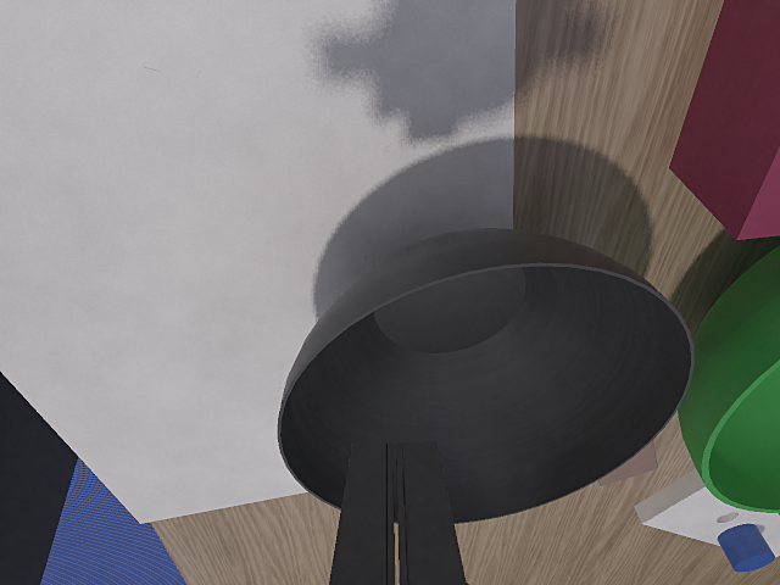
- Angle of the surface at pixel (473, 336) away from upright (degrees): 90
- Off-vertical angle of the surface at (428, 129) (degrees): 90
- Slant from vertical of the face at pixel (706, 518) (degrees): 90
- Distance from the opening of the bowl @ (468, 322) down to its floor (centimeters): 8
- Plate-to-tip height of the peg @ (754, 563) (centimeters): 3
